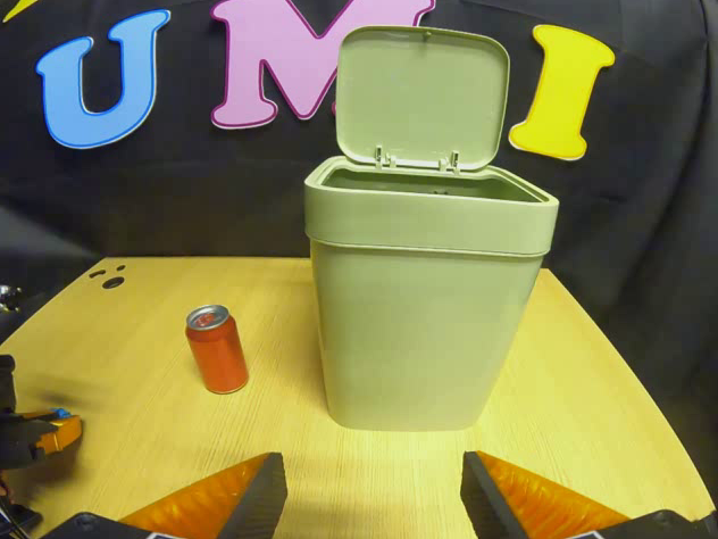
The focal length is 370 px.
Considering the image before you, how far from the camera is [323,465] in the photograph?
32.3 centimetres

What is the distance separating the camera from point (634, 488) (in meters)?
0.249

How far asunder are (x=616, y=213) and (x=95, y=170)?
42.69 inches

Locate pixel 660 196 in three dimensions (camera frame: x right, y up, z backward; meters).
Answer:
(0.647, 0.206, -0.581)

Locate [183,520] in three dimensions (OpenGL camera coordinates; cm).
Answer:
(-5.5, -8.4, -7.7)

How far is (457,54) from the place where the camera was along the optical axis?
0.333 m

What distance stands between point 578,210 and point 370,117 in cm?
49.8

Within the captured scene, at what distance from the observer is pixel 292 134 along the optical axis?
0.578 m

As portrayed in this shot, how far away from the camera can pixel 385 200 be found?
246mm

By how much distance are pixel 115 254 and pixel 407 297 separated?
829mm

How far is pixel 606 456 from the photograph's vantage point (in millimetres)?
302

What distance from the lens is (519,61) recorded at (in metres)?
0.468

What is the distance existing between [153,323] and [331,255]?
1.501ft

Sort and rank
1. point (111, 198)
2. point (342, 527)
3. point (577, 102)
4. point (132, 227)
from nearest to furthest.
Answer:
1. point (342, 527)
2. point (577, 102)
3. point (111, 198)
4. point (132, 227)

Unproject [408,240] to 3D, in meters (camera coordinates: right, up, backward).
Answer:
(0.035, 0.024, -0.258)

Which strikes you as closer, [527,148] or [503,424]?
[503,424]

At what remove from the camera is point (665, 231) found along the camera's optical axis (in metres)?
0.604

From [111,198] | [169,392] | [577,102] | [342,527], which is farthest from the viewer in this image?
[111,198]

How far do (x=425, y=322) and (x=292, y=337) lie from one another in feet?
0.964

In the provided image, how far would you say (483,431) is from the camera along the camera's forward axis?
36.1cm

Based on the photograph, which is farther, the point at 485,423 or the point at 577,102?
the point at 577,102

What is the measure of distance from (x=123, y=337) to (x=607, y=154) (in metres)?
0.948
